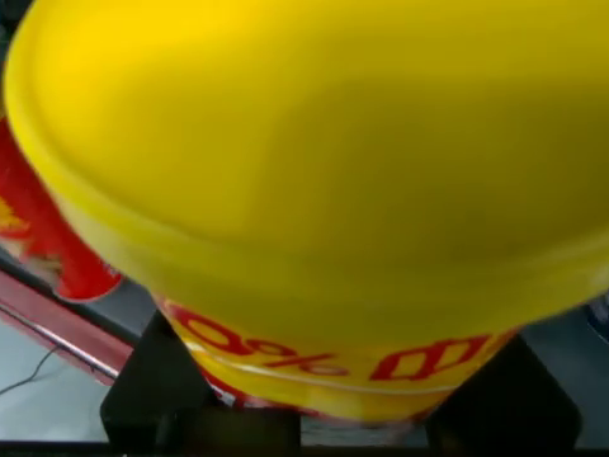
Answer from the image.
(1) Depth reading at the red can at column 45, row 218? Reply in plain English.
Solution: It's about 8.6 inches away.
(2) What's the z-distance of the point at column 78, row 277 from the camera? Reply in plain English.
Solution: It's roughly 10.5 inches from the lens.
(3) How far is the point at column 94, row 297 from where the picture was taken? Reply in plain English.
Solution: 11.6 inches.
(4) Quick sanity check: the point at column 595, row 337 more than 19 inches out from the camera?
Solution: Nope.
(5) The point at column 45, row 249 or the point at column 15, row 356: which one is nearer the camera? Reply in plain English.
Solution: That's the point at column 45, row 249.
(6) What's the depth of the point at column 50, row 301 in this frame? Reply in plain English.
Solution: It's about 12.6 inches away.
